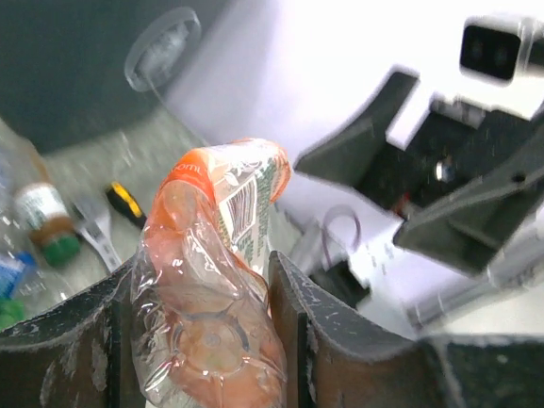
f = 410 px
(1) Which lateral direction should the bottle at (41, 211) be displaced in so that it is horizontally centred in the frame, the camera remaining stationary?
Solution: right
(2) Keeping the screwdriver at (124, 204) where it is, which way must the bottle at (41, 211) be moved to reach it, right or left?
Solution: right
